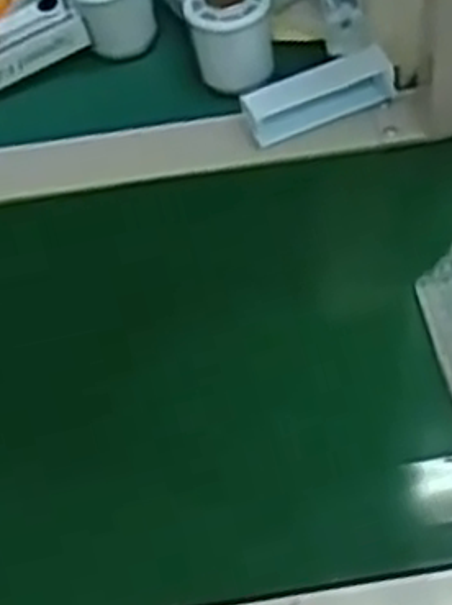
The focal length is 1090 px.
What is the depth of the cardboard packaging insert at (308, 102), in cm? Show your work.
Opposite edges: (247, 124), (393, 67)
Actual span ≈ 10.5 cm
Apparent span = √((393 − 247)² + (124 − 67)²) = 157 px
Distance from the camera = focal length × actual span / apparent span = 1090 × 10.5 / 157 = 72.9 cm
